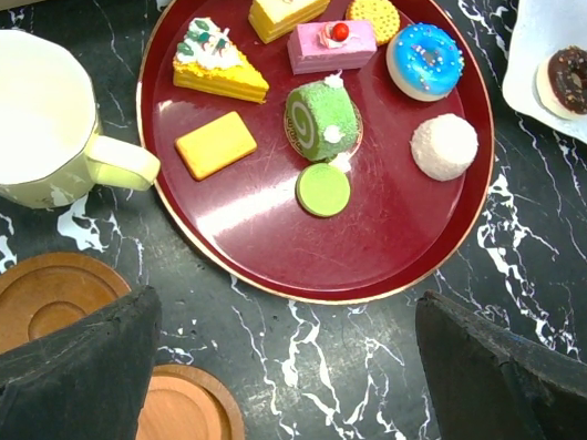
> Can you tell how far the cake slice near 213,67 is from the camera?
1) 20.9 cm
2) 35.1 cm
2
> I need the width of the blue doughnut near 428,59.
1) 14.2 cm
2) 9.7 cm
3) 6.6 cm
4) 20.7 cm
3
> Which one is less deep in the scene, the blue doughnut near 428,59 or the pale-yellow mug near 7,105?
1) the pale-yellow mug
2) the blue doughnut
1
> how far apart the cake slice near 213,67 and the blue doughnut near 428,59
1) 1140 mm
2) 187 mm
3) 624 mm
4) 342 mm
2
